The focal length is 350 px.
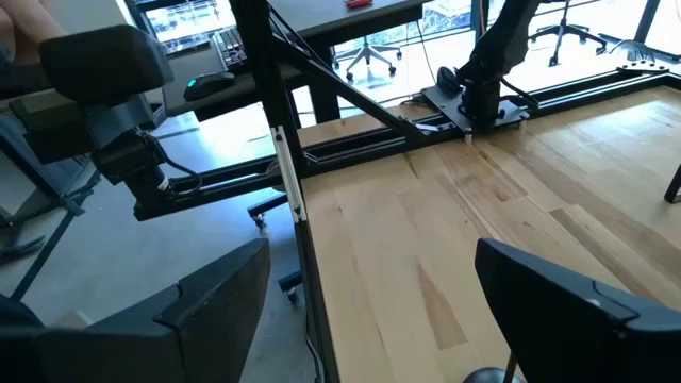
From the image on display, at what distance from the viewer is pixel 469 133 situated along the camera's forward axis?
0.605 metres

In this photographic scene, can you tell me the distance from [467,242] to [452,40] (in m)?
3.566

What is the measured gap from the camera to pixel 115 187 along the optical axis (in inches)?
96.40

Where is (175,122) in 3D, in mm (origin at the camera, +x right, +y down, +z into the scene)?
(-1535, -618, 3054)

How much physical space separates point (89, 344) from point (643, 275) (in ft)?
1.592

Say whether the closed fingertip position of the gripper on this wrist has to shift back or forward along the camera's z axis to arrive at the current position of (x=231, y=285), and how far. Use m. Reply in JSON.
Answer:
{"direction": "back", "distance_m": 0.031}

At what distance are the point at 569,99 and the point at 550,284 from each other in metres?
0.714

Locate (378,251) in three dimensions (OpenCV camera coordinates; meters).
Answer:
(0.041, 0.078, 0.454)

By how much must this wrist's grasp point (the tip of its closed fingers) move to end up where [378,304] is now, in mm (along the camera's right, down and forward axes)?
(25, 110, 284)

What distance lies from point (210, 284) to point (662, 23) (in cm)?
436.3

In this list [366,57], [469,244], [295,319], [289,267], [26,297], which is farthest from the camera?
[366,57]

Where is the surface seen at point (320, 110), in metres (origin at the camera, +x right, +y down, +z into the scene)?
(-0.070, -0.216, 0.909)

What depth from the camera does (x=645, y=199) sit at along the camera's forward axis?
0.449 m

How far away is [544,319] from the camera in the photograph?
7.6cm

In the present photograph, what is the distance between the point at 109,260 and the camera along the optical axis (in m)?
1.833

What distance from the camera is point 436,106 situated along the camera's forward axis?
69.1cm

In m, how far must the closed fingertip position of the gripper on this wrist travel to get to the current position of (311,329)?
0.312

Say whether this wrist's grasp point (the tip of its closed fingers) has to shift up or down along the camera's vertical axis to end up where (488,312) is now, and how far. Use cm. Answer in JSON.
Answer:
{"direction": "down", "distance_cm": 10.9}

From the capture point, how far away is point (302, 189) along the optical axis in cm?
58.6

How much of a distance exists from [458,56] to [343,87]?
118.82 inches

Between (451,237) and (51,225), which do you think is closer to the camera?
(451,237)

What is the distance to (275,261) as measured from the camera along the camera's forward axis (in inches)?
62.87

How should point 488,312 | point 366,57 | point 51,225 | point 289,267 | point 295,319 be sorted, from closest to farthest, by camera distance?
point 488,312 < point 295,319 < point 289,267 < point 51,225 < point 366,57

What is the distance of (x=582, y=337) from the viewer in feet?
0.217

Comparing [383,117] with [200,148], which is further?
[200,148]

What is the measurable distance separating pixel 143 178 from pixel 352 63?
10.288 feet

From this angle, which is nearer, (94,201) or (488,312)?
(488,312)
